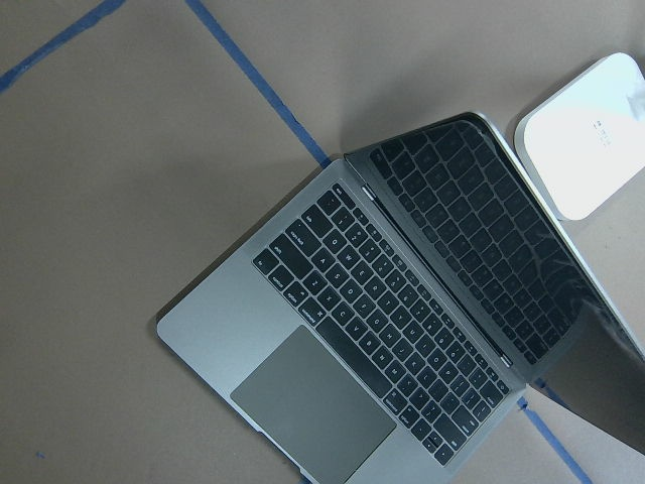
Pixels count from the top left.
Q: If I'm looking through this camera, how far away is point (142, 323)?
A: I'd say 374 mm.
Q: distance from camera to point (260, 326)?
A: The camera is 400 mm from point (260, 326).
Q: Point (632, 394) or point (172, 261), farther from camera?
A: Point (172, 261) is more distant.
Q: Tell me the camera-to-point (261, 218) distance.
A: That's 399 mm.
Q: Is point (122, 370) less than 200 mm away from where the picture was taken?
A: No
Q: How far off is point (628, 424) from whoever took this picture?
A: Roughly 355 mm.
